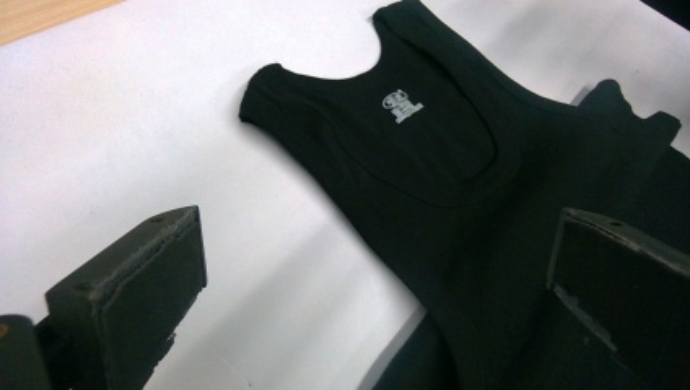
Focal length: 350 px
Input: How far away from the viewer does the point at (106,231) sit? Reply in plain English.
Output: Along the camera's viewing axis, the point at (106,231) is 0.183 m out.
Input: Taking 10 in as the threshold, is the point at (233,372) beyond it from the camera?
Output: no
